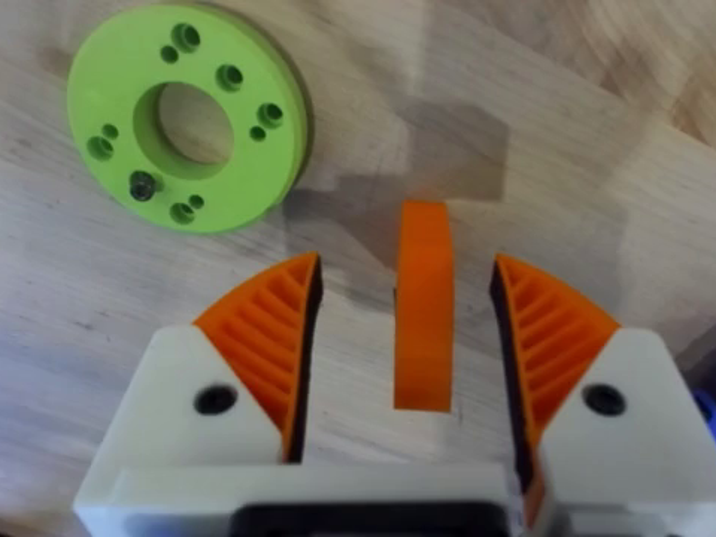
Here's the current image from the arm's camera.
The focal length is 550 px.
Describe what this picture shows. A gripper with white and orange fingers is positioned around an orange block on a wooden surface, with a green ring-shaped part full of small holes nearby.
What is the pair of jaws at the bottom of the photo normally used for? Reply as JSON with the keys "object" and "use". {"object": "gripper jaws", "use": "grasping and holding objects"}
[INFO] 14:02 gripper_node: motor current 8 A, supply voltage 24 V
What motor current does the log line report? The log line reports a motor current of 8 A.
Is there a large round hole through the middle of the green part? Yes, the green part has a large round hole through its middle.
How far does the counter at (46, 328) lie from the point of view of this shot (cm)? Roughly 29.4 centimetres.
